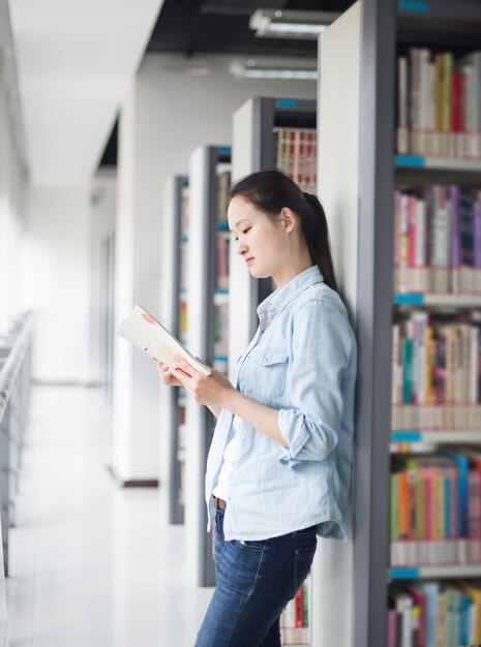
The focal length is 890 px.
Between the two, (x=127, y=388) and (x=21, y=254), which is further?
(x=21, y=254)

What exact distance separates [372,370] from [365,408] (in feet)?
0.33

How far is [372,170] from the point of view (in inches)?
81.2

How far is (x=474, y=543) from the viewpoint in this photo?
2.08 m

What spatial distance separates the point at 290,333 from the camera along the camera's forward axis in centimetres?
204

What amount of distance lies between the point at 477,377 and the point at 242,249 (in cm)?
62

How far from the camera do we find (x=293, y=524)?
78.0 inches

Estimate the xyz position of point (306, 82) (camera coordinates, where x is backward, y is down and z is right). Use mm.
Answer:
(-6949, -1876, 514)

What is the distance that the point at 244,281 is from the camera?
3656 mm

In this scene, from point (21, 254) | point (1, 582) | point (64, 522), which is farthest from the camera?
point (21, 254)

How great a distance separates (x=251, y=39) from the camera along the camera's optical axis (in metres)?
6.55

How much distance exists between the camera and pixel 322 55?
255 centimetres

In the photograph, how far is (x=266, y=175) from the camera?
215cm

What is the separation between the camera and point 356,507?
2.17 m

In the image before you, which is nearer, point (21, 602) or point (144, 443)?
point (21, 602)

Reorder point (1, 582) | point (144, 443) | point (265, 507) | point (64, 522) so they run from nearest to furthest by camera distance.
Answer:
point (265, 507), point (1, 582), point (64, 522), point (144, 443)

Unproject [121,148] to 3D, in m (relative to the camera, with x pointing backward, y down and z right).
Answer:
(-7.41, -1.45, -0.98)

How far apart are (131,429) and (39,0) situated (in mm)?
3082

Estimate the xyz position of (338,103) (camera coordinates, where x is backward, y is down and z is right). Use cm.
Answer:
(-238, -58, 26)

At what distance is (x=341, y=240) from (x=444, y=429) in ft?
1.84

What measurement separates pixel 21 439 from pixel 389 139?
19.3 ft

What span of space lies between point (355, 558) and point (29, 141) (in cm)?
842

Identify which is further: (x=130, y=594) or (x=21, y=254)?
(x=21, y=254)
